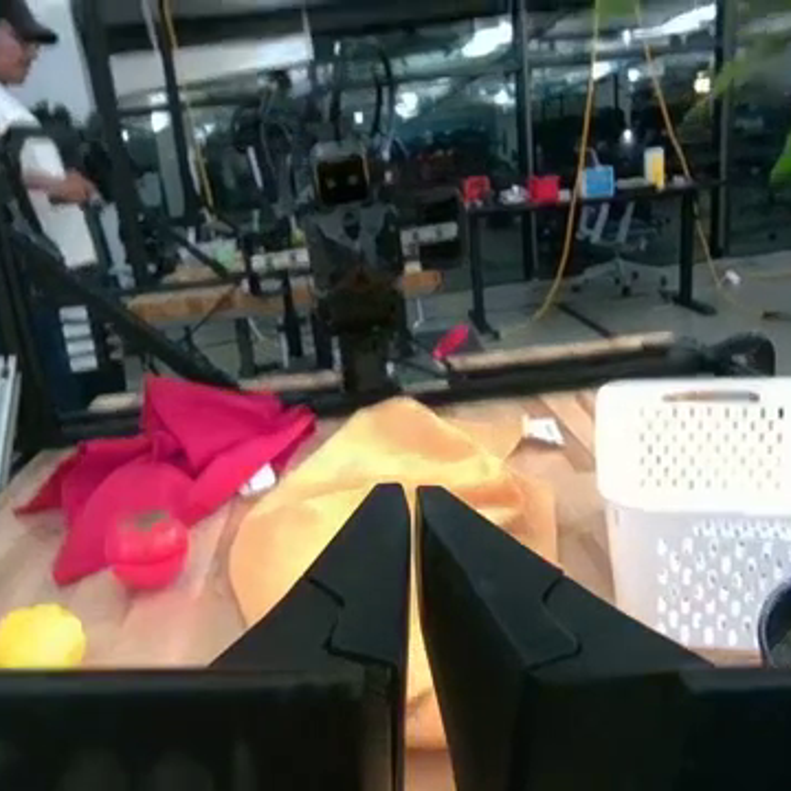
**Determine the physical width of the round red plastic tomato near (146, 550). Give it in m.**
About 0.051 m

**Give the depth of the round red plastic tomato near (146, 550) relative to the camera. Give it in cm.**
About 46.4 cm

